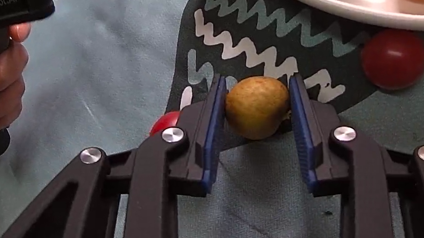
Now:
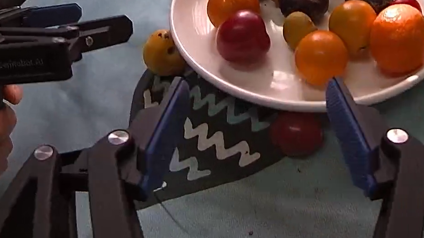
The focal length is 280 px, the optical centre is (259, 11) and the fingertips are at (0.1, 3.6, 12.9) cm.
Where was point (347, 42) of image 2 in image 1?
out of view
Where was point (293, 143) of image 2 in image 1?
[391, 73]
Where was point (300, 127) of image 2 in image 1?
[401, 51]
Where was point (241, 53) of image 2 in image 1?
out of view
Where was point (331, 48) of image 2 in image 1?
out of view
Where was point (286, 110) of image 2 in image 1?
[382, 25]
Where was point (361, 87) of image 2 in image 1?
out of view
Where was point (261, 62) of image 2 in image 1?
out of view
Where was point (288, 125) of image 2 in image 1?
[384, 48]
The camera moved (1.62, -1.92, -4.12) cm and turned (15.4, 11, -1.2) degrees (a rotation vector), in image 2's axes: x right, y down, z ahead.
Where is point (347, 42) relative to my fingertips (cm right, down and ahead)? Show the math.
In image 1: out of view, so can't triangulate
Depth: about 18.6 cm
Right of the camera: about 6.1 cm
Down from the camera: about 2.2 cm
Offset = (right, down, depth) - fingertips = (6.1, 2.2, 18.6) - (0.1, 3.6, 12.9) = (6.0, -1.4, 5.7) cm
Between the fingers? no
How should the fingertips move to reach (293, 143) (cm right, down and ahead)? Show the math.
In image 1: (391, 73)
Lens distortion: too large to triangulate
Depth: about 14.5 cm
Right of the camera: about 1.9 cm
Down from the camera: about 7.5 cm
Offset = (right, down, depth) - fingertips = (1.9, 7.5, 14.5) - (0.1, 3.6, 12.9) = (1.8, 3.9, 1.6) cm
Between the fingers? no
